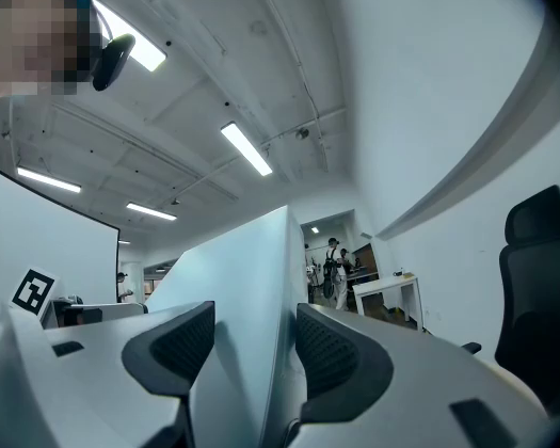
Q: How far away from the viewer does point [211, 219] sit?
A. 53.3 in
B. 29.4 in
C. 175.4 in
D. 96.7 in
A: C
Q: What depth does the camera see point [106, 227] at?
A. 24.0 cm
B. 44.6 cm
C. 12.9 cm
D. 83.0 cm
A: D
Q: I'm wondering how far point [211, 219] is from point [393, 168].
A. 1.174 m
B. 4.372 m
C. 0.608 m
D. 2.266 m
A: B
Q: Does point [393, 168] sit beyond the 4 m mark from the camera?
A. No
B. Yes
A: A
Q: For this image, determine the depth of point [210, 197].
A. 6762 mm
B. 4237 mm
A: B
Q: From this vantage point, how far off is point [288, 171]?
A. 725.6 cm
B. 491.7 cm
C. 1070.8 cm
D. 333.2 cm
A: D
